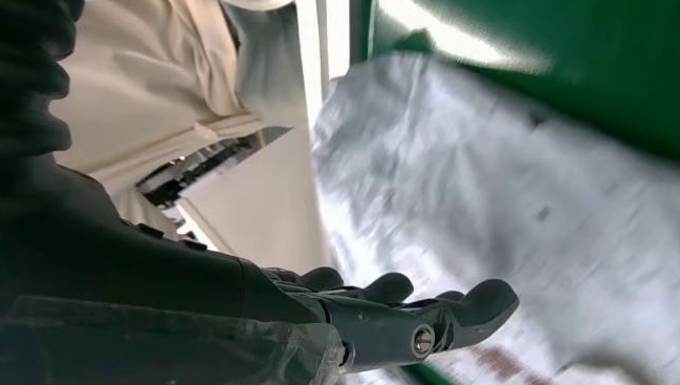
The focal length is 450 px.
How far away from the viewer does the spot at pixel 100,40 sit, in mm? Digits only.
766
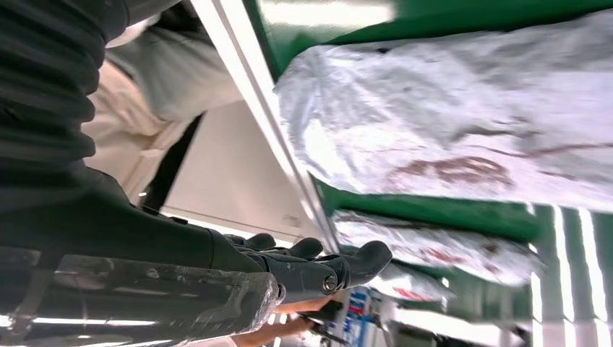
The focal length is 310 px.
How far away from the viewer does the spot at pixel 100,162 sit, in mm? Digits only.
804
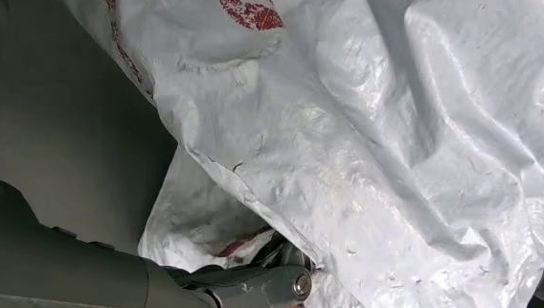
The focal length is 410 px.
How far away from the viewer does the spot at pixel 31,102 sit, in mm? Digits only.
245
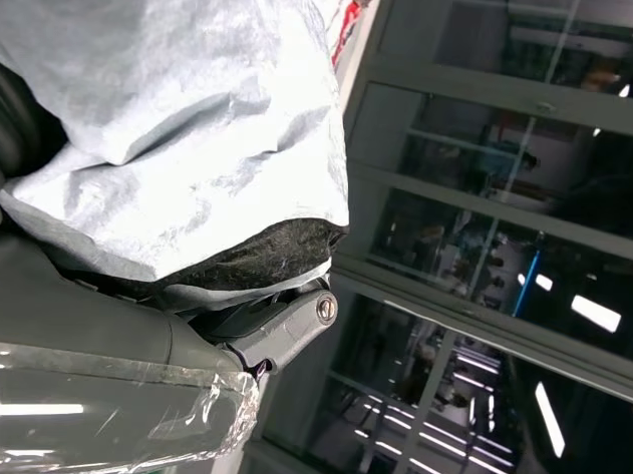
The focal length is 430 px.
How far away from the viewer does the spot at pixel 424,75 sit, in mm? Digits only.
2357
